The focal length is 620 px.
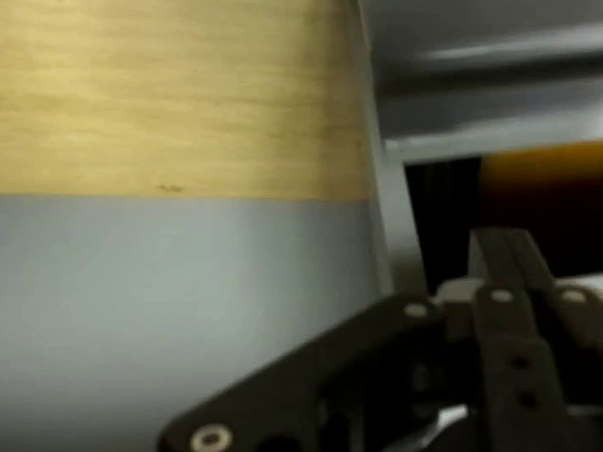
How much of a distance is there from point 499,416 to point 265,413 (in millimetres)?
34

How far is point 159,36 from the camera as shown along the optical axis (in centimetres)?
54.3

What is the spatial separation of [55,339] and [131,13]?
322 mm

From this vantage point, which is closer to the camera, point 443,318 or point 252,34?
point 443,318

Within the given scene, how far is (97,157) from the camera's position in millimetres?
649

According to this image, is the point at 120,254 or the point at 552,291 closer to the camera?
the point at 552,291

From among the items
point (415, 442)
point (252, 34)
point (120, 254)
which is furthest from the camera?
point (120, 254)

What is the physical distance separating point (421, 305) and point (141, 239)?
23.59 inches

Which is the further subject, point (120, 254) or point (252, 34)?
point (120, 254)

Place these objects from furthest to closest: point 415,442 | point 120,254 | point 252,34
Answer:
point 120,254
point 252,34
point 415,442

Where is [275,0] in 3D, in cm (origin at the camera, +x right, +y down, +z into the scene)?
(-2.0, -18.6, 51.2)

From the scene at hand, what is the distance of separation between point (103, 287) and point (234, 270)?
132 millimetres

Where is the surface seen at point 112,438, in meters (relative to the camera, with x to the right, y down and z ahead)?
(-0.170, 0.194, 0.594)

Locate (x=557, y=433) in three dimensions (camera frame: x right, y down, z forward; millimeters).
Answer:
(33, 27, 77)

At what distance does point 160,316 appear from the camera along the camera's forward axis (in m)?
0.649

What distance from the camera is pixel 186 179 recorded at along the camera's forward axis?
2.221 feet

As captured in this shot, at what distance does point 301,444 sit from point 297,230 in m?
0.607

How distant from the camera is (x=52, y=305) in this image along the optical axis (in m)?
0.655

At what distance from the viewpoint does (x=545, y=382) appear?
0.089 metres

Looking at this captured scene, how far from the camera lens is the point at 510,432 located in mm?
78

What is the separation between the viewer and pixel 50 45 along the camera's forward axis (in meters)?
0.555

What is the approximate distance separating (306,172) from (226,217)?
0.105 metres

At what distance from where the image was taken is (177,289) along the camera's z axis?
0.662m
